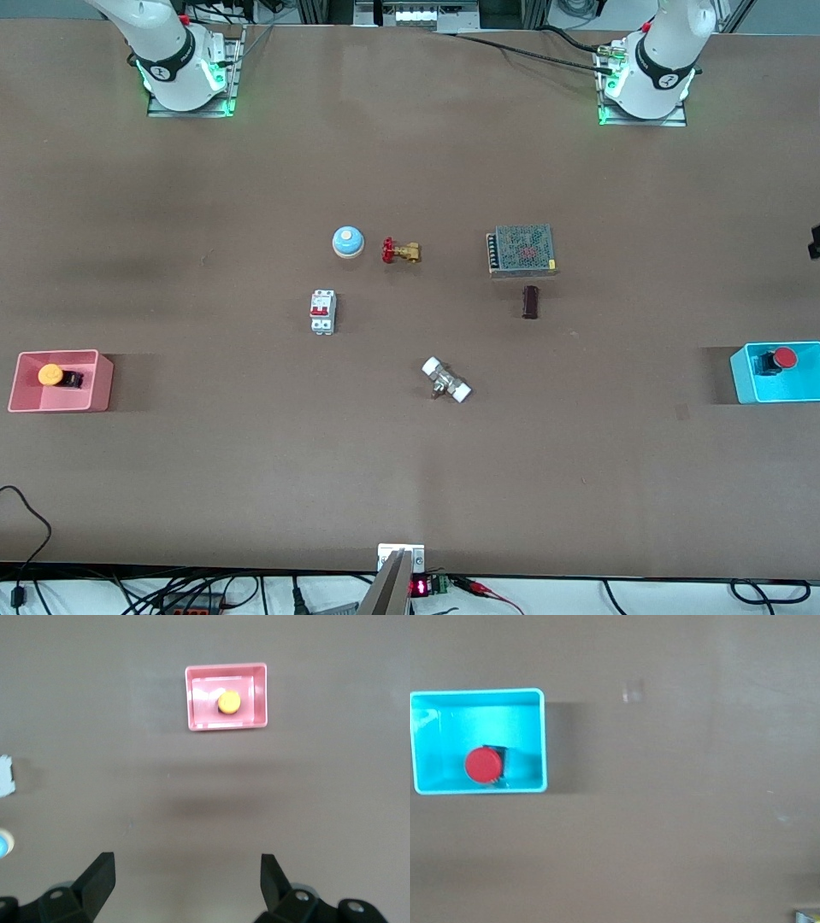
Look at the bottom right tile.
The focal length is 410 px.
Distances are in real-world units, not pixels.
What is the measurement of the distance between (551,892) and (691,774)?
0.763 ft

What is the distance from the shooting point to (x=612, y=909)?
0.52 metres

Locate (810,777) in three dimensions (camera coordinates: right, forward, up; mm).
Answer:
(240, 532, -13)

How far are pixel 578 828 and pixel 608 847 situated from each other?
45 millimetres

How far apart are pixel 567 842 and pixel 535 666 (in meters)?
0.22

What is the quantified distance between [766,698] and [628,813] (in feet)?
0.70

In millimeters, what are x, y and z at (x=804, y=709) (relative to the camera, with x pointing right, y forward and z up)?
(227, 525, 70)

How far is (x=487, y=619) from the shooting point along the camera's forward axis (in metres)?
0.48

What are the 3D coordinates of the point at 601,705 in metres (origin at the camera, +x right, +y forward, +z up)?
(-0.018, 0.502, 0.076)

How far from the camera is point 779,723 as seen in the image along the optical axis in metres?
0.52

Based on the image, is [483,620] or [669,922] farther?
[669,922]

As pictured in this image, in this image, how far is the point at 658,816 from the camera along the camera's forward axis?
0.52 meters

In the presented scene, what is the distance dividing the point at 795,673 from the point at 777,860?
23.1cm

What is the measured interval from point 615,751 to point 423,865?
0.945ft

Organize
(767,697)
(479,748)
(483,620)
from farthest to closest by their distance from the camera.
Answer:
(767,697)
(483,620)
(479,748)

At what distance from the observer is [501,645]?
486 mm

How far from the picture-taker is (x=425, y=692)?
16.41 inches

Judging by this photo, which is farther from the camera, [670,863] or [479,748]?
[670,863]

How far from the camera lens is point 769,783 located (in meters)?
0.53

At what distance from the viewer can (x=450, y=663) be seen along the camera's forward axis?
482 mm

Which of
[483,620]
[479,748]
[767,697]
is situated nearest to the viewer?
[479,748]

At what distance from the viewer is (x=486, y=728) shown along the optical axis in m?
0.49
